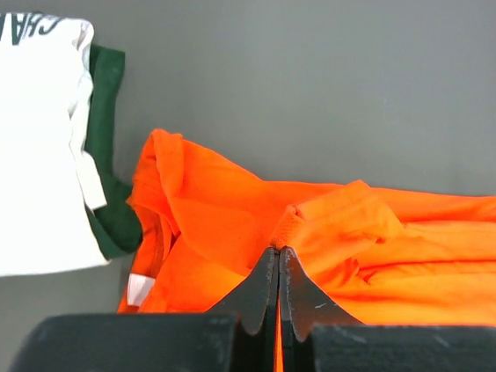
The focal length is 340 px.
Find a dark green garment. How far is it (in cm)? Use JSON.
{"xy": [115, 224], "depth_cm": 29.1}
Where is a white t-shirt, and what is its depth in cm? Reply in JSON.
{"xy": [45, 178], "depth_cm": 26.0}
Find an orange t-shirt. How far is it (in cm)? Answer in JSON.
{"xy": [400, 257], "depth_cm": 38.3}
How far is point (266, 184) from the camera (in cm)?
34.4
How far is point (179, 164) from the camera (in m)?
0.30
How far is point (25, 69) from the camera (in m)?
0.27
